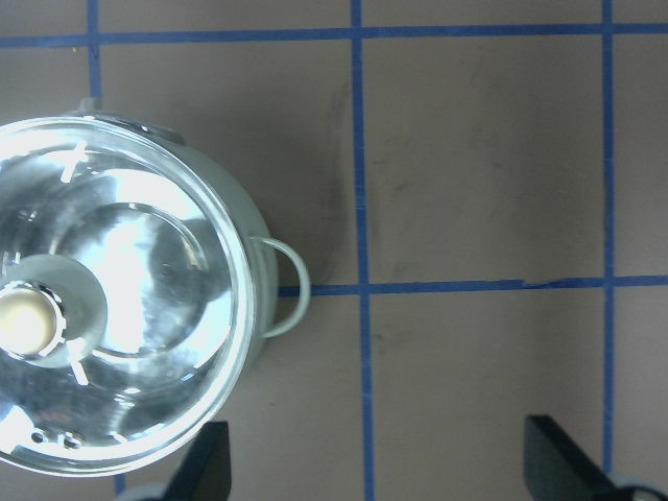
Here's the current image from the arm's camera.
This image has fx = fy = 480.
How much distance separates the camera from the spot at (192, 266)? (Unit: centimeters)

41.5 centimeters

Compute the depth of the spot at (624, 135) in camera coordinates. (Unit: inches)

18.0 inches

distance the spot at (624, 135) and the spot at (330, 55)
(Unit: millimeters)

288 millimeters

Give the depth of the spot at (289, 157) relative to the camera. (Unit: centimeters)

45.1 centimeters

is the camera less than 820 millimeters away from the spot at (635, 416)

yep

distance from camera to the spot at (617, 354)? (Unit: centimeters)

47.1 centimeters

